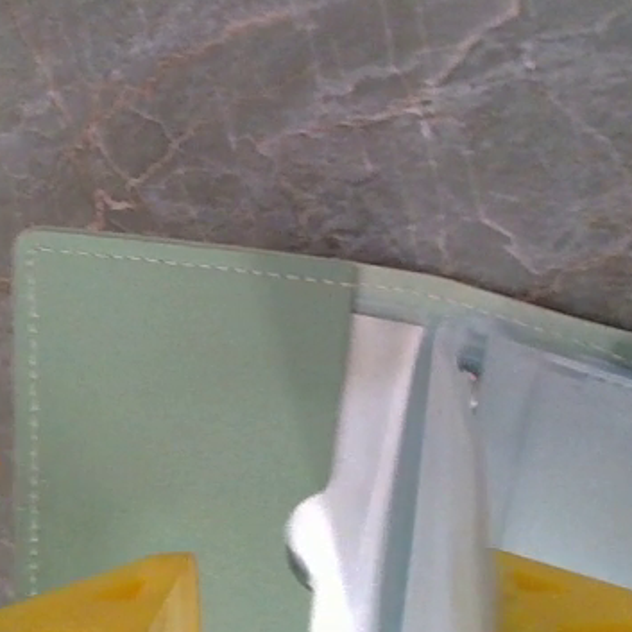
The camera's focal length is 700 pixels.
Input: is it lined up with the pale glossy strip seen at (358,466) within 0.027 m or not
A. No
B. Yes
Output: B
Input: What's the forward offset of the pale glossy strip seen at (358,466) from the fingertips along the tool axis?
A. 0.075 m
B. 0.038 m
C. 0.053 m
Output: B
